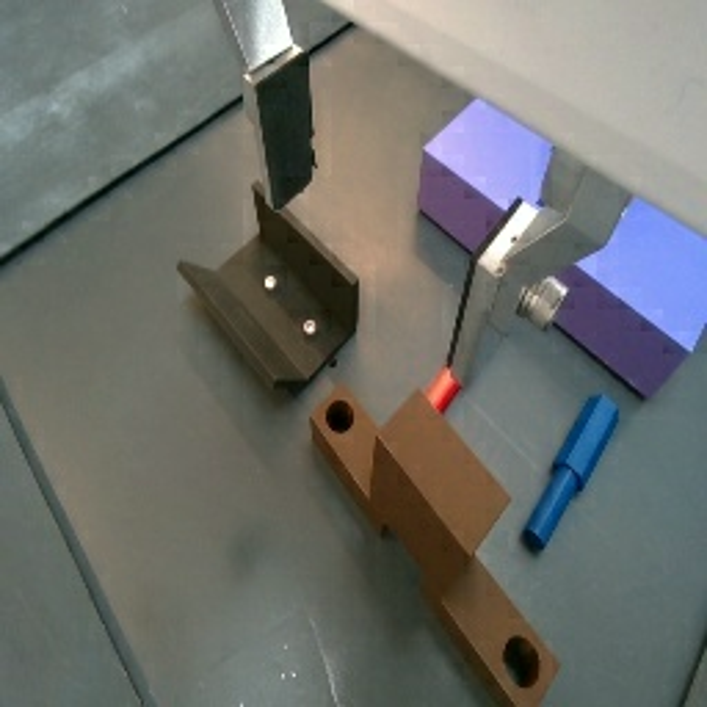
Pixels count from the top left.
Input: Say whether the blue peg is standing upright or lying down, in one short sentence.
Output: The blue peg is lying down on its side.
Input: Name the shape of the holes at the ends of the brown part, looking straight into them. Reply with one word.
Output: Round
Input: Tell me how far into the scene the fixture at pixel [272, 299] sits, measured from the camera. Reply in plain English.
Output: Around 36.6 centimeters.
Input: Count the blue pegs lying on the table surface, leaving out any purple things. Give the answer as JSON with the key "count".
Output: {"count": 1}
Input: Is the gap between the camera and the point at [470, 592] smaller than 10 centimeters?
Output: no
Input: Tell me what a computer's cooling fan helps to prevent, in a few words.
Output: Overheating of its components
